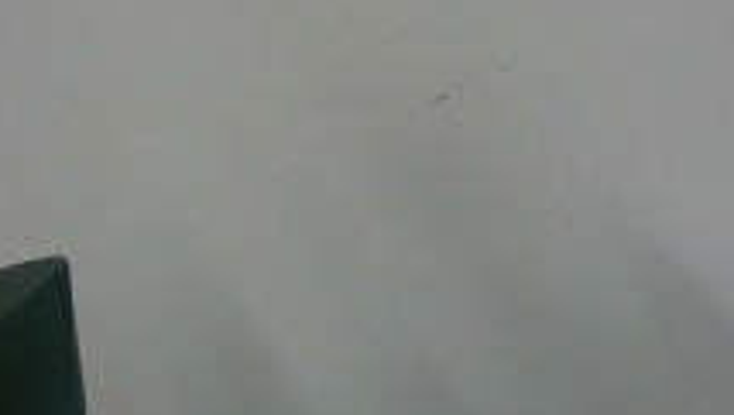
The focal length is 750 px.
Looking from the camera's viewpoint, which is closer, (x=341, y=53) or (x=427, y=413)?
(x=427, y=413)

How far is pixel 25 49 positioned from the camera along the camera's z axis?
184mm

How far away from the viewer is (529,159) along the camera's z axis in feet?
0.560

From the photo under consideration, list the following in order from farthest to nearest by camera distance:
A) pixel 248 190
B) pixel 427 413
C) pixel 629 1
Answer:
pixel 629 1 → pixel 248 190 → pixel 427 413

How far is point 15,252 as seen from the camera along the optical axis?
0.158 m

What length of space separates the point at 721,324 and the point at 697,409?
20 mm

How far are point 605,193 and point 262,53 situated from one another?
88 millimetres

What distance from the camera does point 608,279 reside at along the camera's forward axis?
157 mm

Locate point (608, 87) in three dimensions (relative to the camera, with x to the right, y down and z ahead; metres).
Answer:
(0.058, -0.029, 0.180)

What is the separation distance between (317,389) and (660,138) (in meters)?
0.098

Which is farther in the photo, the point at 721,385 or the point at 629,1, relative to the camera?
the point at 629,1

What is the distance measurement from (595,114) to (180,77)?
0.326ft

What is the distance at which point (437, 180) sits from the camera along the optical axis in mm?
168

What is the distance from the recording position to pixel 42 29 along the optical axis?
187mm

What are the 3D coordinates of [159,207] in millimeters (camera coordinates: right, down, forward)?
(-45, 0, 164)

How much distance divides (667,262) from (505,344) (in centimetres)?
4.0

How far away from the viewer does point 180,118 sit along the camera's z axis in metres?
0.175

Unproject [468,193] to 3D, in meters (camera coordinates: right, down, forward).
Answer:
(0.023, -0.003, 0.166)

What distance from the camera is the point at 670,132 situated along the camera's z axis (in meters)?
0.174

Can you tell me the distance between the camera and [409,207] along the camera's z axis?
164 millimetres

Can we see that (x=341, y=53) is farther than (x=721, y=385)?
Yes

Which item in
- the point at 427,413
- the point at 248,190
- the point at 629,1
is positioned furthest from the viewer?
the point at 629,1

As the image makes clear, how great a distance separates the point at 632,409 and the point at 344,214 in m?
0.071
